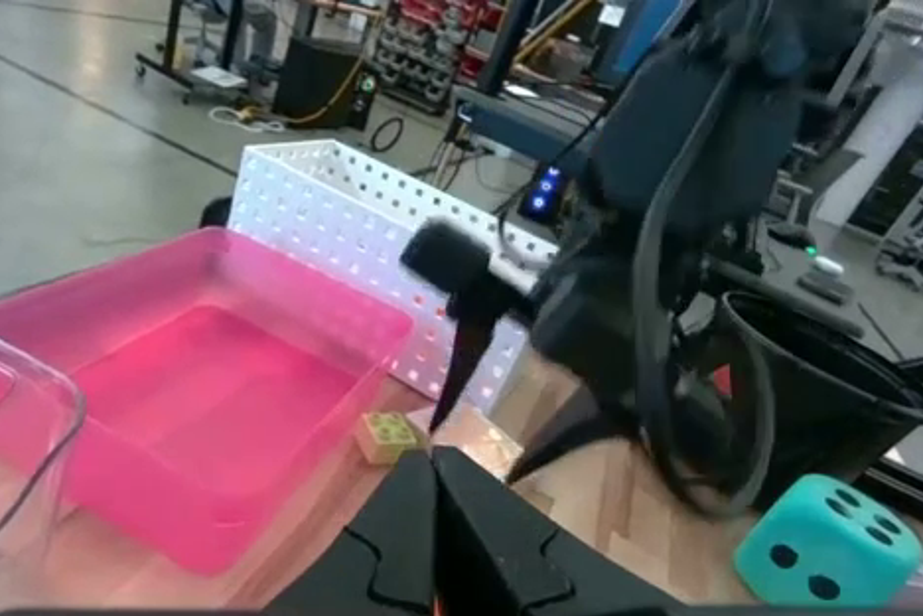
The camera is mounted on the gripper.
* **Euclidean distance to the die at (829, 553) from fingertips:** 427 mm
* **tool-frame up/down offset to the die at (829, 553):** down by 201 mm
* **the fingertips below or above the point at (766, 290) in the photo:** below
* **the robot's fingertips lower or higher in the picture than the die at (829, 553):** higher
